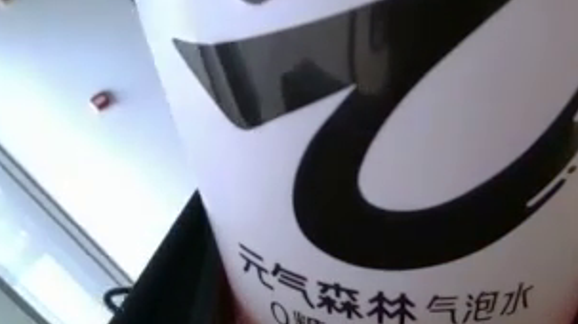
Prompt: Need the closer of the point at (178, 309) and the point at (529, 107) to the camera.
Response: the point at (529, 107)

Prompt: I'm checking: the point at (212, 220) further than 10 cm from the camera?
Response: no

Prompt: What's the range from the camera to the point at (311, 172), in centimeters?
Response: 6.7 cm

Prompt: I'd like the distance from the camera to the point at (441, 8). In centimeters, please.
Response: 5.4 cm

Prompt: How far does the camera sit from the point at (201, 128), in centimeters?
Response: 7.3 cm

